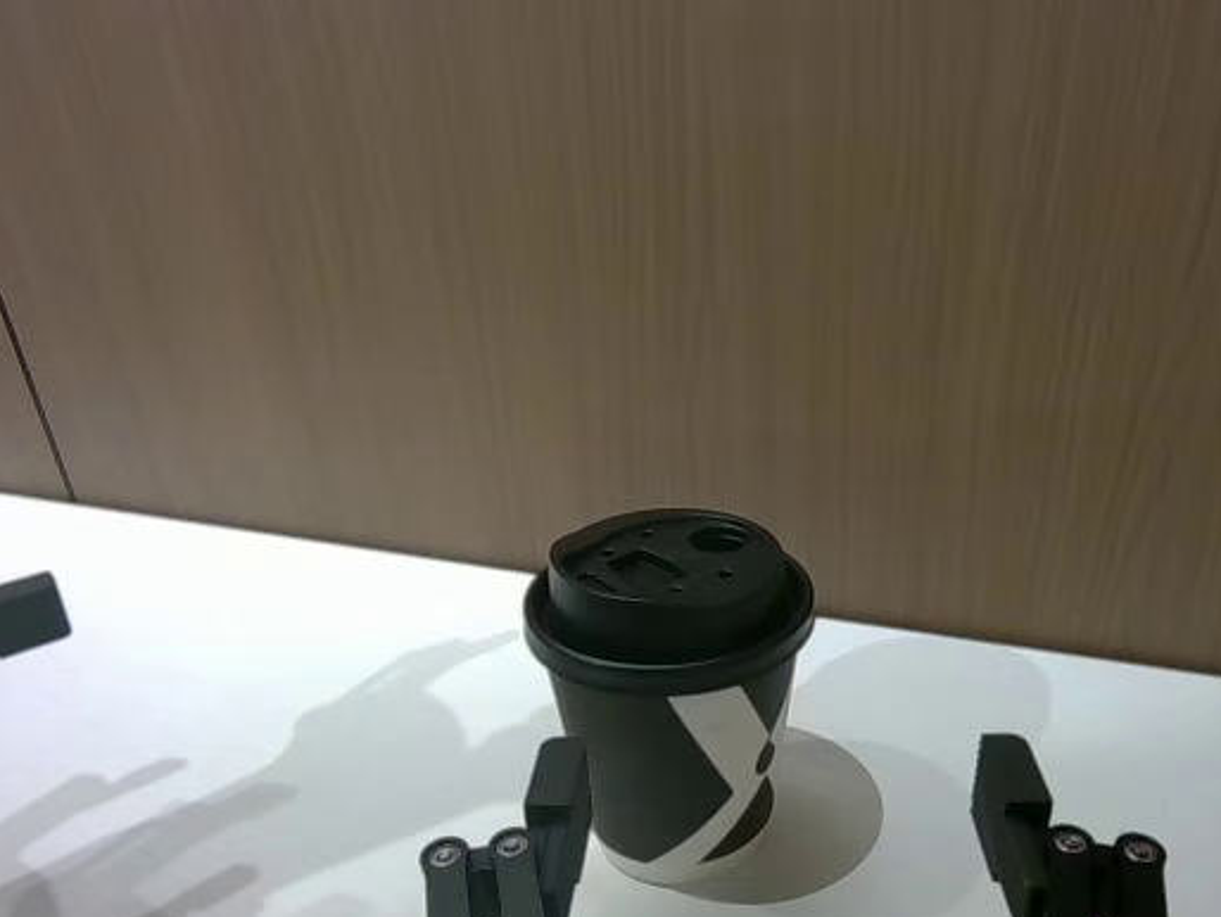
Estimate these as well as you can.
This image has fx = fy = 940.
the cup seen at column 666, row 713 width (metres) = 0.08
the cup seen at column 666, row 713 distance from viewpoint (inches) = 10
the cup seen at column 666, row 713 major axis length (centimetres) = 12
